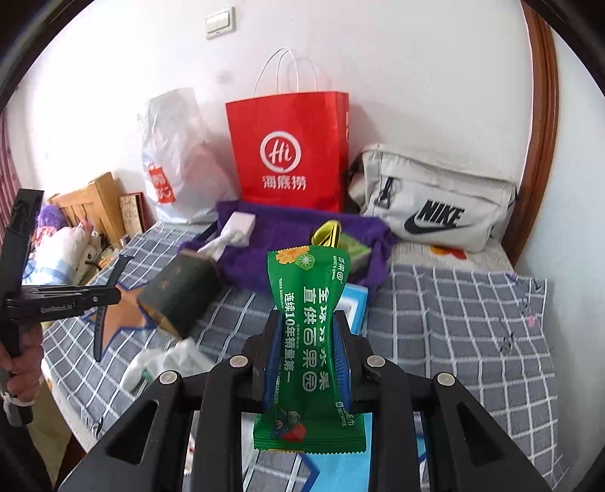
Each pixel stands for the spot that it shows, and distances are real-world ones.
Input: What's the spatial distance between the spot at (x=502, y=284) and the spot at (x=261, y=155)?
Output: The distance of the spot at (x=502, y=284) from the spot at (x=261, y=155) is about 0.537 m.
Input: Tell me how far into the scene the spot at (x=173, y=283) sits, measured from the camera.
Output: The spot at (x=173, y=283) lies at roughly 0.283 m from the camera.
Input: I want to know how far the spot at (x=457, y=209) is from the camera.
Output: The distance from the camera to the spot at (x=457, y=209) is 0.364 m.
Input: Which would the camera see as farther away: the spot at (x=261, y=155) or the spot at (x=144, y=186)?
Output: In this photo, of the spot at (x=261, y=155) and the spot at (x=144, y=186), the more distant one is the spot at (x=144, y=186).
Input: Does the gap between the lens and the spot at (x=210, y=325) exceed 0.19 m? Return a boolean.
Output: True
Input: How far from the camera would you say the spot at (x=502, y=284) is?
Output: Looking through the camera, the spot at (x=502, y=284) is about 0.321 m away.
